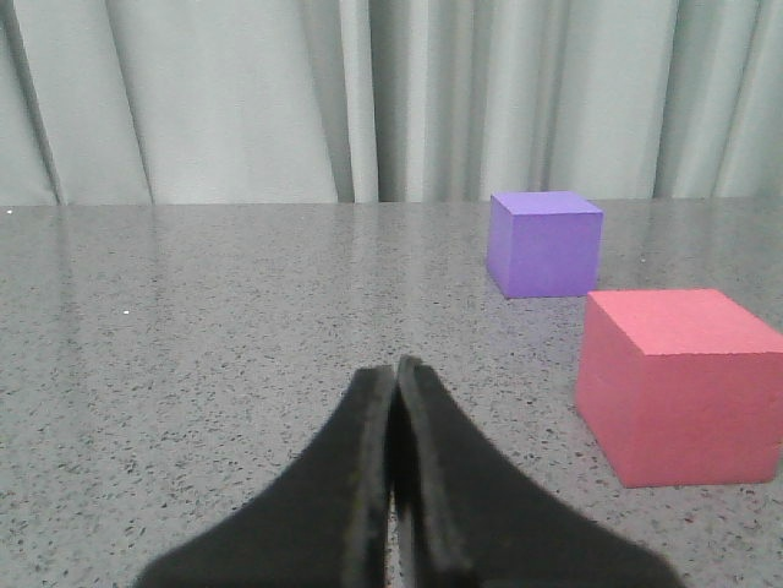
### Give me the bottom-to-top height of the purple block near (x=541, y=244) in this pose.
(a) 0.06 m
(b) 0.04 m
a

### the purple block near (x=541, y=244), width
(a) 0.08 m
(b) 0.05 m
a

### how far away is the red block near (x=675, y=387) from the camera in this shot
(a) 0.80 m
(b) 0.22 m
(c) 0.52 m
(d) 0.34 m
b

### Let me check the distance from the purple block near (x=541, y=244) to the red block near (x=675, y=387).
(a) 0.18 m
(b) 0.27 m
a

